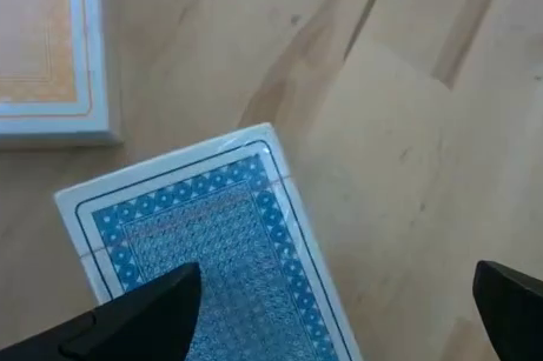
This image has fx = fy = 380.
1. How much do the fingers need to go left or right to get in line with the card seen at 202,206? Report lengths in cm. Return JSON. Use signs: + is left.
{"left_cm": 4.1}
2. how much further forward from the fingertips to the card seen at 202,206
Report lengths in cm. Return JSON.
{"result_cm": 0.9}
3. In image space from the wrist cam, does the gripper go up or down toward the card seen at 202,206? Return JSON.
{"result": "up"}
